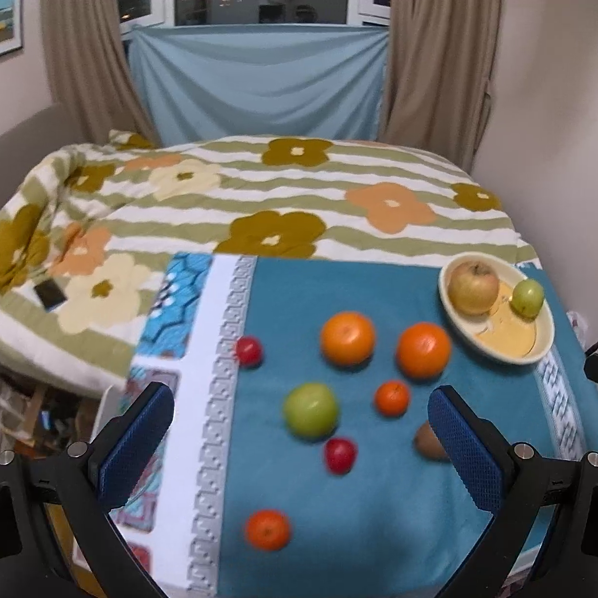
<question>Is a finger opening of 40 mm wide enough for the tangerine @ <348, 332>? (yes/no)</question>
<answer>no</answer>
<question>As the camera sees it, how much left or right, up or down, and forward or back does the tangerine @ <348, 332> need to travel to get to the green fruit @ <310, 409>?</question>
<answer>left: 40 mm, down: 62 mm, back: 55 mm</answer>
<question>With the gripper camera view in mind, would the green fruit @ <310, 409> be narrower than 120 mm? (yes/no)</question>
<answer>yes</answer>
